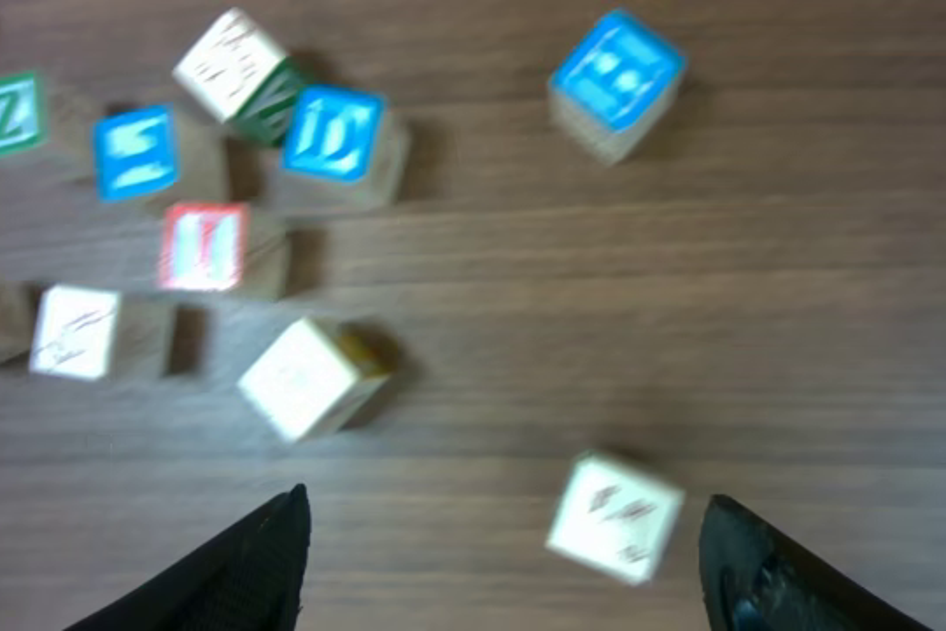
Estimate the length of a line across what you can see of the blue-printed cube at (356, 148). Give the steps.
Real span ~ 4.2 cm
Edges: (289, 132), (405, 161)
Apparent span = sqrt((405 - 289)**2 + (161 - 132)**2) = 120 px
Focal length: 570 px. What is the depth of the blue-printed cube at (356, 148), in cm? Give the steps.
Distance from the camera = focal length * real span / apparent span = 570 * 4.2 / 120 = 19.9 cm
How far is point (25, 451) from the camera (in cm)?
23.1
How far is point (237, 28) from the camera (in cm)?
20.7
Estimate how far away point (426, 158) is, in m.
0.221
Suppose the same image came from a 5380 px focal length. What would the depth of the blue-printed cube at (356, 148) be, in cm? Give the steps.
Distance from the camera = focal length * real span / apparent span = 5380 * 4.2 / 120 = 188.3 cm
